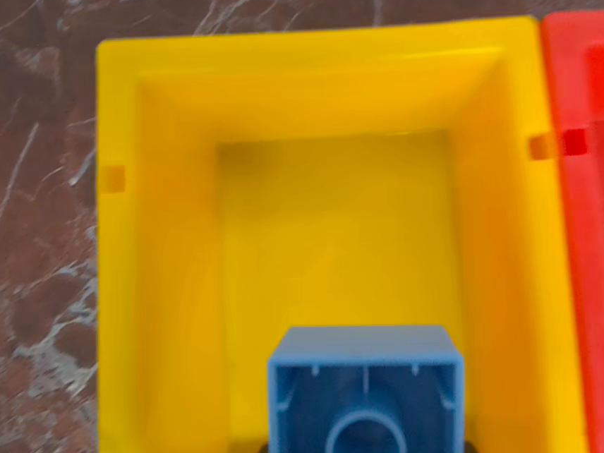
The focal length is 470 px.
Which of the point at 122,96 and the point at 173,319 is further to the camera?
the point at 173,319

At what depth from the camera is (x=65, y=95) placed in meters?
0.215

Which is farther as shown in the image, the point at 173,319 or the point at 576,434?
the point at 173,319

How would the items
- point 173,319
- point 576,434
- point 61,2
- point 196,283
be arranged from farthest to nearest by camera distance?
point 61,2 → point 196,283 → point 173,319 → point 576,434

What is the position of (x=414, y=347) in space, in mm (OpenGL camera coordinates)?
(20, -19, -80)

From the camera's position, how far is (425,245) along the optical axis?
0.194 m

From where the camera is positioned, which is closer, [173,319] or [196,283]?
[173,319]

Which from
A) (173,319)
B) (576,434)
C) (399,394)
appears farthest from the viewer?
(173,319)

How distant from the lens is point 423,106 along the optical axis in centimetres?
16.1

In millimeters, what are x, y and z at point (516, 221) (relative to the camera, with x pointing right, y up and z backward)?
(60, 2, -124)

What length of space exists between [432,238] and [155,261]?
0.360ft

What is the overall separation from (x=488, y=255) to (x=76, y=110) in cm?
17.7

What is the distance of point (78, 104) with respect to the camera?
0.214 metres

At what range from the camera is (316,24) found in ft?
0.672

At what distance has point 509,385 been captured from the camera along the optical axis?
14.3 centimetres

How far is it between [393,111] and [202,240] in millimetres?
82

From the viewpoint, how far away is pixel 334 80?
135mm

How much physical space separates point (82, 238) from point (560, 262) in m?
0.182

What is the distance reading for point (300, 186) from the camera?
200 mm

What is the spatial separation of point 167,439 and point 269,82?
0.097 m

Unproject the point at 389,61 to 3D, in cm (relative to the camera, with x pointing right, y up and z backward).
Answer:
(2.4, 4.2, -12.6)

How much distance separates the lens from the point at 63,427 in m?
0.208

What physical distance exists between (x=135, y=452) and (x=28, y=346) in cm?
10.9
